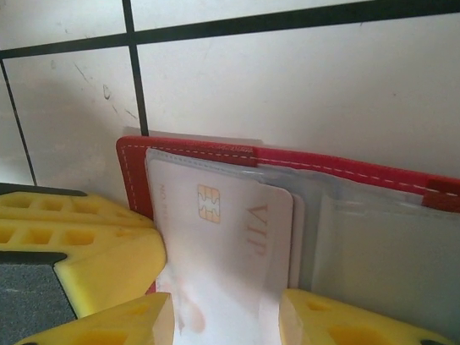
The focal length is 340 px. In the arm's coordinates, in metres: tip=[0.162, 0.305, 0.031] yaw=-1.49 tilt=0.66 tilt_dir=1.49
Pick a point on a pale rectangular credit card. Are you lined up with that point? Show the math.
Pale rectangular credit card: at (219, 233)
Going straight down, the gripper lands at: (247, 288)
Offset right in the picture ~ -0.011 m
Offset up in the picture ~ 0.015 m
Picture right, in the arm's axes = (cos(yaw), sin(yaw)) = (cos(-1.49), sin(-1.49)) = (0.081, -0.997)
Picture up, in the arm's axes = (-sin(yaw), cos(yaw)) = (0.997, 0.081)
Move = offset right * picture right + offset up * picture up = -0.011 * (0.081, -0.997) + 0.015 * (0.997, 0.081) = (0.014, 0.012) m
Goal = tip + move = (0.162, 0.305) + (0.014, 0.012) = (0.176, 0.317) m
Length of the move = sqrt(0.014**2 + 0.012**2) = 0.018 m
Lined up (within 0.02 m)? 0.018 < 0.02, so yes
